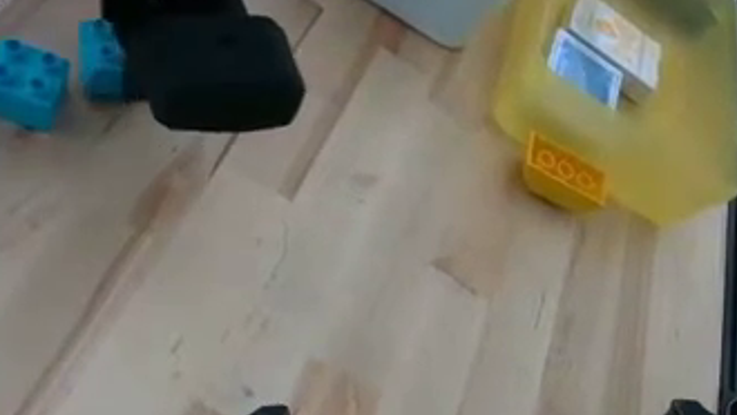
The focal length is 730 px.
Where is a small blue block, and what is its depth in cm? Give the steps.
Location: (25, 72)
Edges: (10, 120), (34, 48)
Size in the image = √((34 - 10)² + (120 - 48)²) = 76 px
True size ≈ 3.7 cm
Depth = focal length × true size / size in the image = 730 × 3.7 / 76 = 35.5 cm
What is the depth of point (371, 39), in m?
0.489
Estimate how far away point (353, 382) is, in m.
0.373
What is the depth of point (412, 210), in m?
0.443
